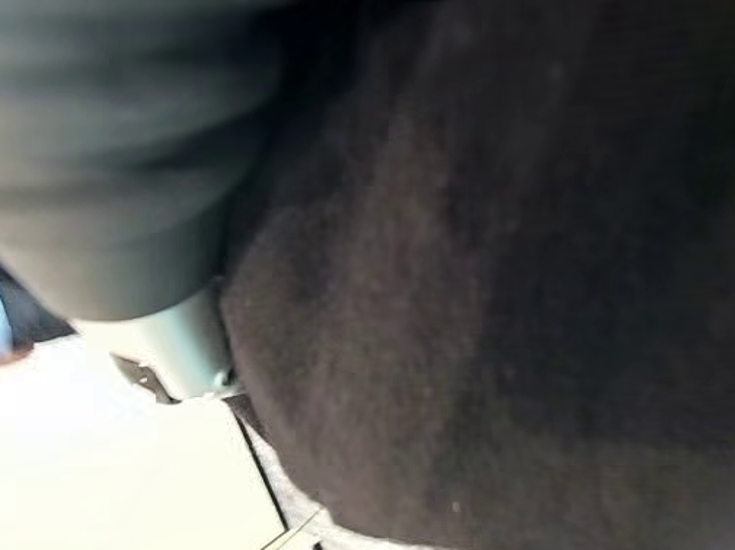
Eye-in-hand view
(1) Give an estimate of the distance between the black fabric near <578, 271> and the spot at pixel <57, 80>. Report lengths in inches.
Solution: 3.9
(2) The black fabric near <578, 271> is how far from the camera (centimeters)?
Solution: 8.2
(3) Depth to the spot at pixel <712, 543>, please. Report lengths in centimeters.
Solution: 7.5
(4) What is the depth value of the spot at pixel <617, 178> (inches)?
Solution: 3.0
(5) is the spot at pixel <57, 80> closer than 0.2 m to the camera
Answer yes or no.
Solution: yes
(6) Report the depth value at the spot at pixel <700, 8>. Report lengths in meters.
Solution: 0.066
